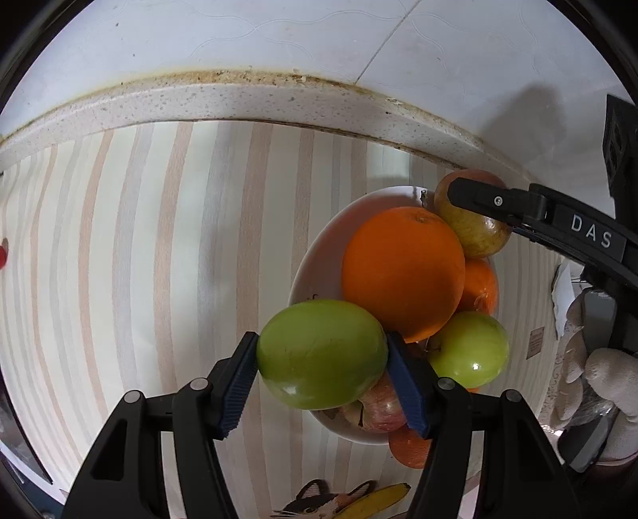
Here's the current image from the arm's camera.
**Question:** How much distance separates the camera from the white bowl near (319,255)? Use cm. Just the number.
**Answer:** 14.7

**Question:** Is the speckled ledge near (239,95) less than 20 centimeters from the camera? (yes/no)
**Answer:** yes

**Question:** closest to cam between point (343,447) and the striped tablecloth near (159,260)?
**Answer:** striped tablecloth near (159,260)

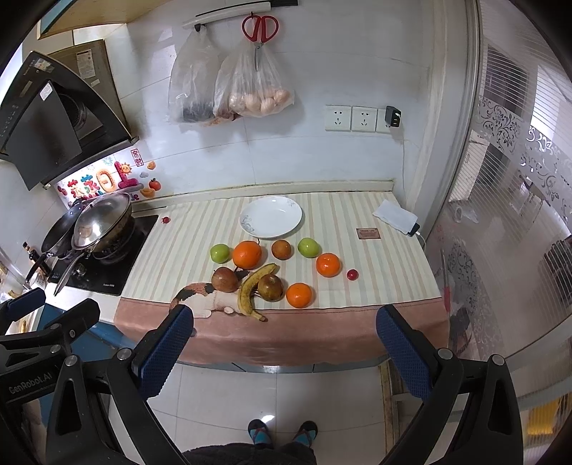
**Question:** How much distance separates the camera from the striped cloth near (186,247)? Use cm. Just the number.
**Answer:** 70.6

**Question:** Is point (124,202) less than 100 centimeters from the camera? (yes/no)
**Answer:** yes

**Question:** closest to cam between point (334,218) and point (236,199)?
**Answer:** point (334,218)

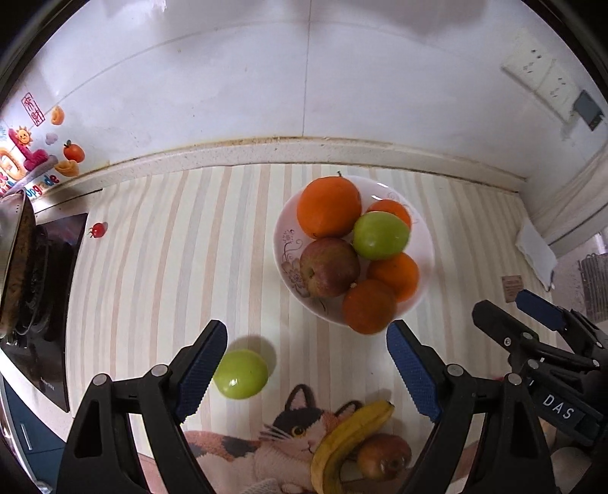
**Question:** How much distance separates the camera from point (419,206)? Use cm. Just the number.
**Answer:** 34.2

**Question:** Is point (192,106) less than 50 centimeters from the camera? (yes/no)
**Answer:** yes

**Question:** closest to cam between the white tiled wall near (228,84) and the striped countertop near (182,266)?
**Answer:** white tiled wall

